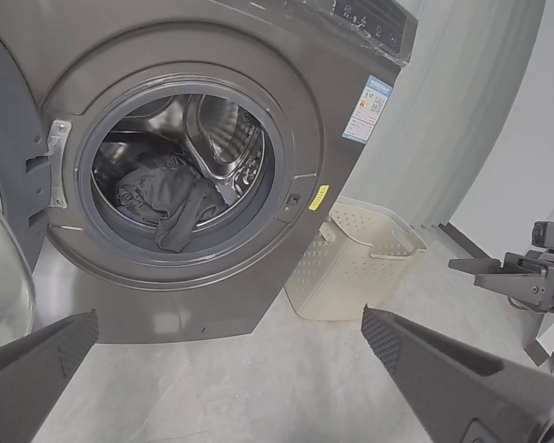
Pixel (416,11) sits 0.926 meters from the camera.
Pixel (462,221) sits 2.216 meters from the camera.
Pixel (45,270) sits 0.368 meters from the camera.
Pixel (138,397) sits 0.517 meters from the camera.
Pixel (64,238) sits 0.360 meters from the camera.
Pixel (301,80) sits 0.362 meters from the camera.
